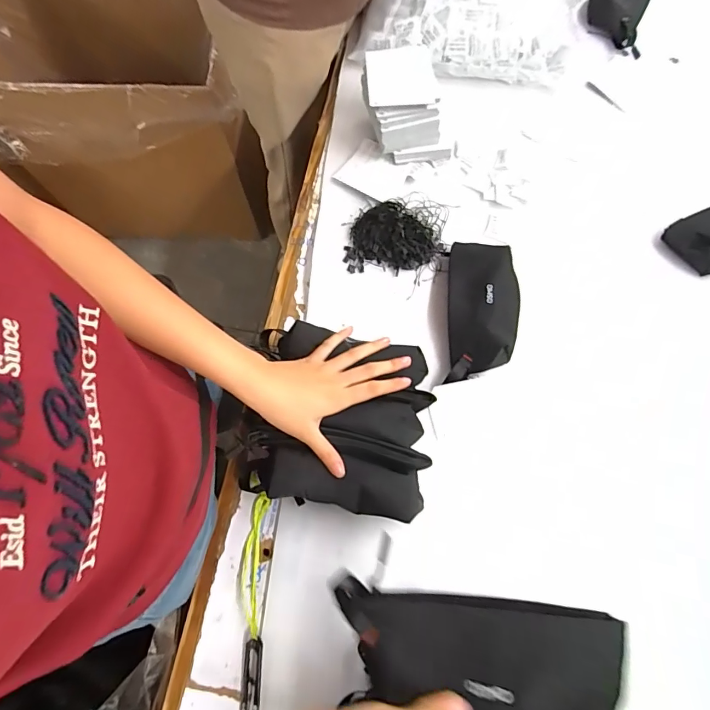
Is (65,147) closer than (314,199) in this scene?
No

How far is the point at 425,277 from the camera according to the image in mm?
607

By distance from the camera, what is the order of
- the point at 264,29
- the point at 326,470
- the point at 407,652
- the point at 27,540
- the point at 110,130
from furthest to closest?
the point at 110,130, the point at 264,29, the point at 326,470, the point at 407,652, the point at 27,540

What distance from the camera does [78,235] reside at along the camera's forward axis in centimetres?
33.1

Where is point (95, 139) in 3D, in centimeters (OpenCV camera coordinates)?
(-63.5, -52.8, 103.0)

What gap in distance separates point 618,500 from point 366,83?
2.294 feet

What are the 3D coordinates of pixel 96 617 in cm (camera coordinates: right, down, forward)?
(-16.3, 16.5, 26.5)

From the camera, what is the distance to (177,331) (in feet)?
1.204

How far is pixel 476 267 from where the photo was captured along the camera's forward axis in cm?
57.4

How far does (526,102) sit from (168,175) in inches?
38.30

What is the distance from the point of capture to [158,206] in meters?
1.363

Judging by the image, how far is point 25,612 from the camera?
0.625 feet

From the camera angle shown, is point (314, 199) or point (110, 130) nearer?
point (314, 199)

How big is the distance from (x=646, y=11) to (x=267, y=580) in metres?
1.151

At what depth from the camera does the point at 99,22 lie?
3.970 ft

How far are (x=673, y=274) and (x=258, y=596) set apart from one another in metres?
0.733

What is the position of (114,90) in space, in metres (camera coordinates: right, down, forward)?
(-0.536, -0.591, 0.938)

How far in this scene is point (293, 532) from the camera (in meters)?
0.490

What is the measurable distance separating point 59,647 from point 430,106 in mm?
702

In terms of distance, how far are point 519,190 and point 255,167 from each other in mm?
746

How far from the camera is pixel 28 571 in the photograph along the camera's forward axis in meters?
0.189

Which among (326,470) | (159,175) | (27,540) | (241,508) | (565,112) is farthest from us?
(159,175)

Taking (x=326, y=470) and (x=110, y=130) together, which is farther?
(x=110, y=130)
